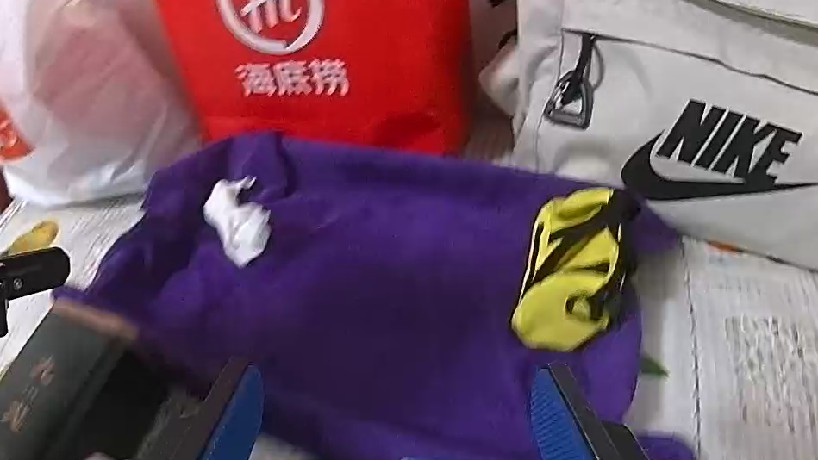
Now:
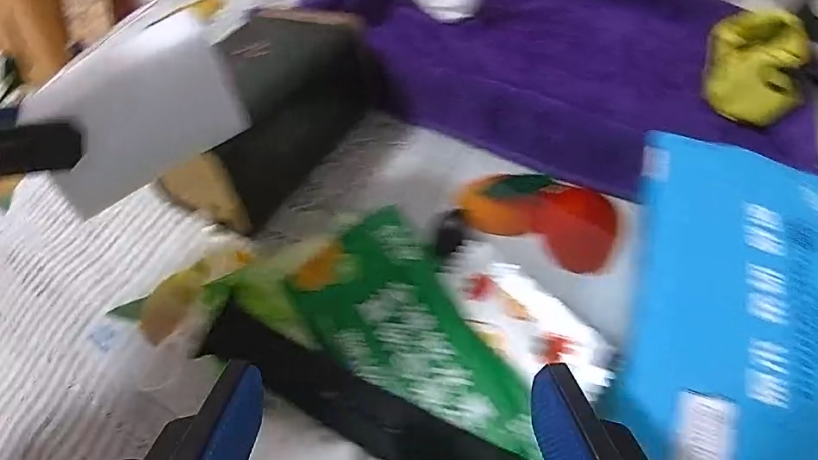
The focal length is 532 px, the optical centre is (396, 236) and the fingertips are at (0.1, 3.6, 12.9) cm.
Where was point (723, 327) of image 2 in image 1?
out of view
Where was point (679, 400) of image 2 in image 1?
out of view
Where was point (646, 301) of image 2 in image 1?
out of view
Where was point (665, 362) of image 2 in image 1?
out of view
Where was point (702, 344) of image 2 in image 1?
out of view
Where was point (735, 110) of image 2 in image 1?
[539, 339]
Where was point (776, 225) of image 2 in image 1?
out of view
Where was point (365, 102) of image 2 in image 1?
[163, 382]
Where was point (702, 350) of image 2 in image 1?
out of view
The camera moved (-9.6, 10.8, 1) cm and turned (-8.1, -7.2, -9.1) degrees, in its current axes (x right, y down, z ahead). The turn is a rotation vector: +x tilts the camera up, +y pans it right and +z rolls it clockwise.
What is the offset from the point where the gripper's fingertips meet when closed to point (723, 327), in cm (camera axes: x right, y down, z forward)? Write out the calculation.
Match in image 1: out of view, so can't triangulate
Depth ≈ 13.8 cm
Right of the camera ≈ 9.9 cm
Down from the camera ≈ 2.8 cm
Offset = (right, down, depth) − fingertips = (9.9, 2.8, 13.8) − (0.1, 3.6, 12.9) = (9.8, -0.8, 0.9) cm
Would the fingertips close on that exact spot? no
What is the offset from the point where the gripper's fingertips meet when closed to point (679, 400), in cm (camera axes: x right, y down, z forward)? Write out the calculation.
Match in image 1: out of view, so can't triangulate
Depth ≈ 12.8 cm
Right of the camera ≈ 7.9 cm
Down from the camera ≈ 4.6 cm
Offset = (right, down, depth) − fingertips = (7.9, 4.6, 12.8) − (0.1, 3.6, 12.9) = (7.8, 1.0, -0.1) cm
Would the fingertips close on that exact spot? no
